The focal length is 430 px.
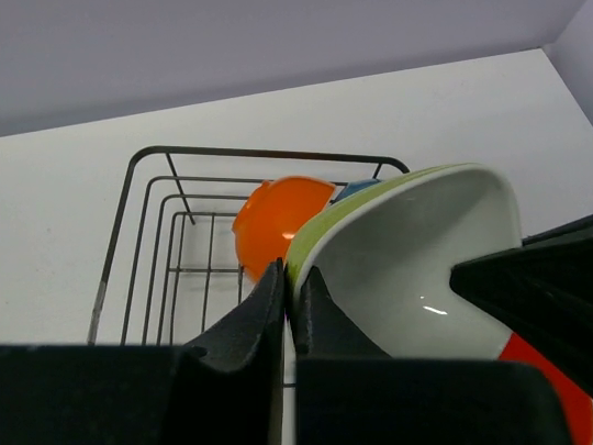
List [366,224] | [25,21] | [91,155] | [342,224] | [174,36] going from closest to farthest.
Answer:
[342,224], [366,224], [25,21], [174,36], [91,155]

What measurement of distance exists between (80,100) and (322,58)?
29.2 centimetres

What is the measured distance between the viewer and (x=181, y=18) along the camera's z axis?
0.44 metres

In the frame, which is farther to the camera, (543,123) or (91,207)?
(543,123)

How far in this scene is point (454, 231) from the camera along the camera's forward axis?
0.17 meters

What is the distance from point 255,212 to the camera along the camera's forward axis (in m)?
0.36

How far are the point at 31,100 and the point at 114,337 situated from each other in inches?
11.04

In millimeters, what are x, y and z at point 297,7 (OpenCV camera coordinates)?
(1, -231, 460)

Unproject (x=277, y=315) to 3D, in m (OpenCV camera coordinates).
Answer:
(-0.004, 0.021, 0.098)

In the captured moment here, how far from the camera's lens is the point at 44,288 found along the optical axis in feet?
1.42

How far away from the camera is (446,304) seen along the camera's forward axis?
0.19 m

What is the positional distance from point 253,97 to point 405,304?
1.390 feet

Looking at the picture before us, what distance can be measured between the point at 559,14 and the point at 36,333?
758mm

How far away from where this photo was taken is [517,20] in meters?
0.57

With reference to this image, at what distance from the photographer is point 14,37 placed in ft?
1.34

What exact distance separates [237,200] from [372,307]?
32.6 cm

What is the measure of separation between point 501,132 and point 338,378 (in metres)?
0.61

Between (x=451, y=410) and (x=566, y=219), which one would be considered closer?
(x=451, y=410)

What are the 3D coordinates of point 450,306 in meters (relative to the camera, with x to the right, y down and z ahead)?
(0.069, 0.037, 0.189)

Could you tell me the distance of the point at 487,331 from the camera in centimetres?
18.3

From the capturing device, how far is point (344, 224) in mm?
131

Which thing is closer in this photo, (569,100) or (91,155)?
(91,155)

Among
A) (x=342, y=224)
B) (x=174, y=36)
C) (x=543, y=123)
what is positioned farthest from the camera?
(x=543, y=123)
